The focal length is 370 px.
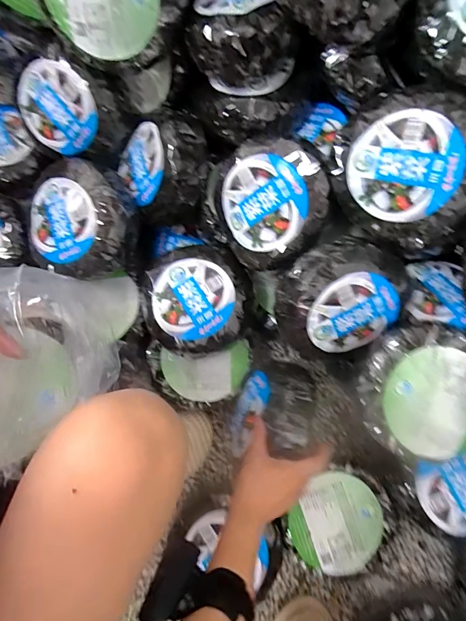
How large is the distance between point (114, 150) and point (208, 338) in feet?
1.198

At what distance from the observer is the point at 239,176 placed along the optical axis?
0.524 metres

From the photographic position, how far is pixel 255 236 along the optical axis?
1.748 feet

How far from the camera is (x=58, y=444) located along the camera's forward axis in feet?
0.878

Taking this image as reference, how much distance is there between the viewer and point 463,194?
0.433 metres

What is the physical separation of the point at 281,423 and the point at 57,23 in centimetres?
62.9

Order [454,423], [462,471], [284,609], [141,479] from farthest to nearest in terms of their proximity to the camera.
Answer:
[284,609] → [462,471] → [454,423] → [141,479]

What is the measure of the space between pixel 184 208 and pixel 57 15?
0.301m

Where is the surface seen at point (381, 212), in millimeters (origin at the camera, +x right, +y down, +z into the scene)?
(197, -130, 473)

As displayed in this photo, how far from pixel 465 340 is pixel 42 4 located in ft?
2.454

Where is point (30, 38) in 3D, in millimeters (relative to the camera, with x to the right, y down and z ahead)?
(-334, -451, 608)

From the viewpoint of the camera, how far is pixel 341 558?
0.591 metres

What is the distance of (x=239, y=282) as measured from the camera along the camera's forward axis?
598 mm

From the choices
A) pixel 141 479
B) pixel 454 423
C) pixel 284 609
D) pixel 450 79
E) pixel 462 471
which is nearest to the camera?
pixel 141 479

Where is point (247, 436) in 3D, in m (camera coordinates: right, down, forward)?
(0.022, 0.185, 0.541)

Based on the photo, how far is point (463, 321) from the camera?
0.549 metres

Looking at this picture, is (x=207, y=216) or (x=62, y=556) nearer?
(x=62, y=556)

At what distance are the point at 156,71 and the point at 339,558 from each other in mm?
831

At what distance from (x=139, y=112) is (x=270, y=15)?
0.271m

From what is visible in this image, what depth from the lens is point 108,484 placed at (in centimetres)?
24.8

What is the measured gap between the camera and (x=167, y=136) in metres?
0.558

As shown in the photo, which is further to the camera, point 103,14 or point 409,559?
point 409,559

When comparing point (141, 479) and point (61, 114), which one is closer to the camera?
point (141, 479)
